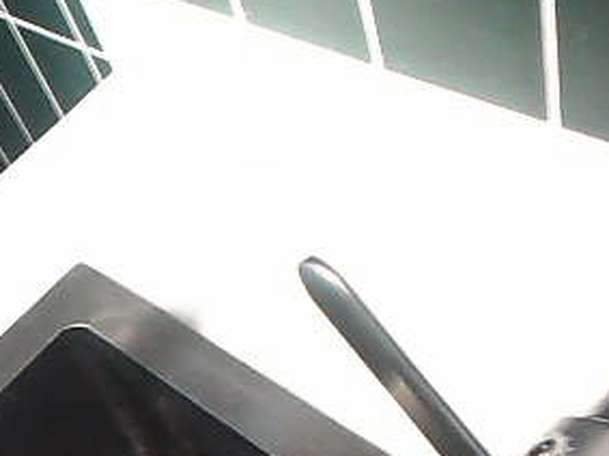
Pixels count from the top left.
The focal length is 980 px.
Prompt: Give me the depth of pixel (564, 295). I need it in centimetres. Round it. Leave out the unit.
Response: 37

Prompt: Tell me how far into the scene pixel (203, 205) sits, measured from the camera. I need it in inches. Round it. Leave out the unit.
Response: 18

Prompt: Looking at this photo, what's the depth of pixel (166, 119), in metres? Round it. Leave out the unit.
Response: 0.50

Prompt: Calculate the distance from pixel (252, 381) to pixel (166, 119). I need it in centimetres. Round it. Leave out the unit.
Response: 18

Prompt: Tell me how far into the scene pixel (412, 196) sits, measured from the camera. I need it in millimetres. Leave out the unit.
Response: 416

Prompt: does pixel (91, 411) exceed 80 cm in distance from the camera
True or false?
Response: false

